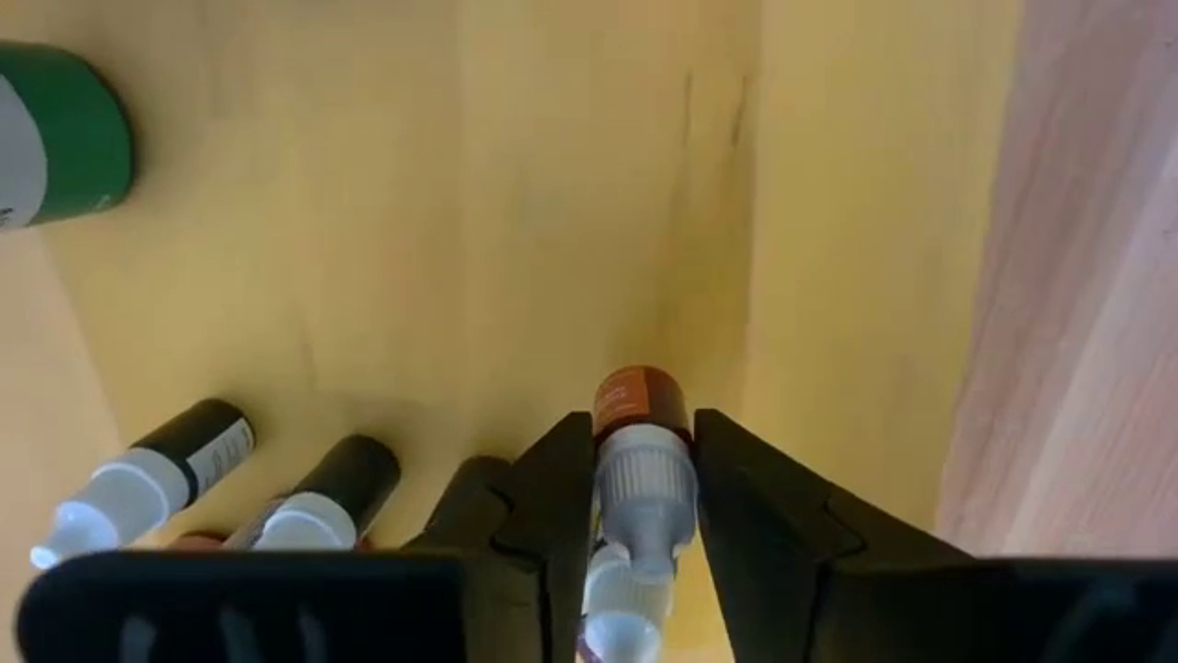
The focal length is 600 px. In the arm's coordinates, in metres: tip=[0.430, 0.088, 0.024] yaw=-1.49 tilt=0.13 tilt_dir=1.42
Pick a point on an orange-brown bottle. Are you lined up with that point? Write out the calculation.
Orange-brown bottle: pixel (641, 459)
Going straight down, the gripper lands at: (648, 441)
Gap right in the picture ~ 0.000 m
Gap up in the picture ~ 0.007 m (measured in the arm's xy plane; from this camera angle, the point appears below the landing spot)
Picture right, in the arm's axes = (cos(yaw), sin(yaw)) = (cos(-1.49), sin(-1.49)) = (0.081, -0.997)
Picture up, in the arm's axes = (-sin(yaw), cos(yaw)) = (0.997, 0.081)
Move = gap right * picture right + gap up * picture up = 0.000 * (0.081, -0.997) + 0.007 * (0.997, 0.081) = (0.007, 0.001) m
New position = tip + move = (0.430, 0.088) + (0.007, 0.001) = (0.437, 0.089) m
Distance to move = sqrt(0.007**2 + 0.001**2) = 0.007 m
Lined up (within 0.02 m)? 0.007 < 0.02, so yes
